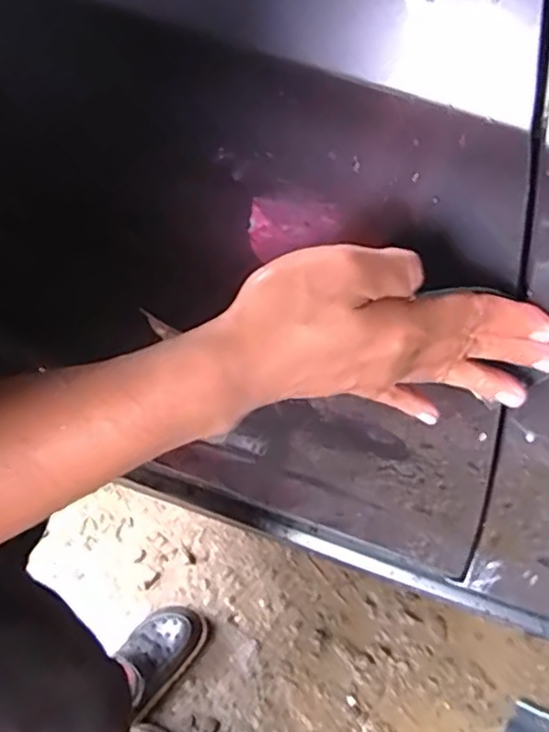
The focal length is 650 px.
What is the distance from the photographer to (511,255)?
0.32m

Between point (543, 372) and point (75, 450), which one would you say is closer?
point (75, 450)

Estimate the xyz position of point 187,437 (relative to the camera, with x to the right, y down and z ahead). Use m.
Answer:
(-0.040, 0.033, 0.301)

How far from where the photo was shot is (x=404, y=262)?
0.968 ft

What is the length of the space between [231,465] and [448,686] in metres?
0.54

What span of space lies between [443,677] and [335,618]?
18.0cm

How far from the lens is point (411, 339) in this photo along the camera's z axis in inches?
11.81

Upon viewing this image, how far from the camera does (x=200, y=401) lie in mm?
286

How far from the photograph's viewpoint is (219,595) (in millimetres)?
1088

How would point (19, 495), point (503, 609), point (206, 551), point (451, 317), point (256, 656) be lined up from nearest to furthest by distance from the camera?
point (19, 495), point (451, 317), point (503, 609), point (256, 656), point (206, 551)

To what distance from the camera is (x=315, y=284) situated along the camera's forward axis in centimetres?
28.6

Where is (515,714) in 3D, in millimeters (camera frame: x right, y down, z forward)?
(342, 493, 924)

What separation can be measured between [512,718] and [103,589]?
0.67 metres

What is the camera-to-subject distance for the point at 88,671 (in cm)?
54.9

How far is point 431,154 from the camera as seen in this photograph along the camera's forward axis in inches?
11.94

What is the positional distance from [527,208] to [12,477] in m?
0.26

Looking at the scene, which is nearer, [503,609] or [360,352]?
[360,352]

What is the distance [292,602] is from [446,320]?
861mm

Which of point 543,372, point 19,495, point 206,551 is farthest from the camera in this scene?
point 206,551

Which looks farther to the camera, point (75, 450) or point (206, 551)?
point (206, 551)

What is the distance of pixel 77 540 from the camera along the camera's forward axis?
1178 mm

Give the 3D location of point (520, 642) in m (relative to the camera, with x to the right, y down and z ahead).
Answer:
(0.373, 0.418, 0.984)

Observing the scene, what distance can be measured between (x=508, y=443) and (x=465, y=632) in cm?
70.2
